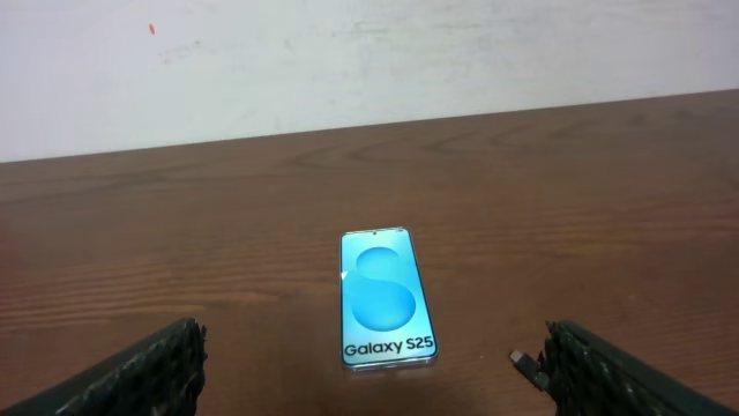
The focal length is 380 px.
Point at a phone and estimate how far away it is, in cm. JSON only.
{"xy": [388, 336], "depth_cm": 27.5}
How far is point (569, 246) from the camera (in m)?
0.357
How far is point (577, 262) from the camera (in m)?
0.339
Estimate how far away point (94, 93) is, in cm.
53.3
